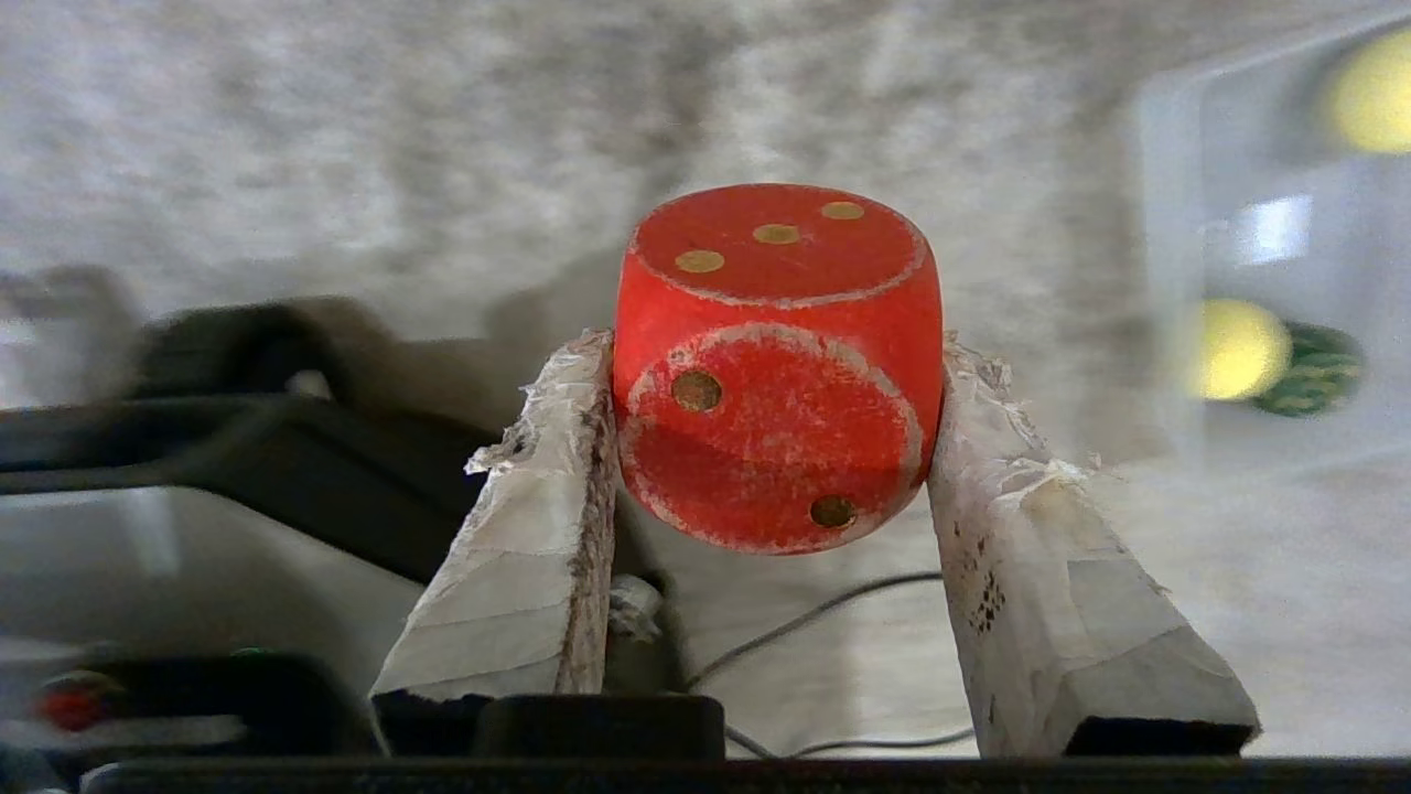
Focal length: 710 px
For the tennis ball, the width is 6.2 cm.
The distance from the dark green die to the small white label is 9.7 cm.
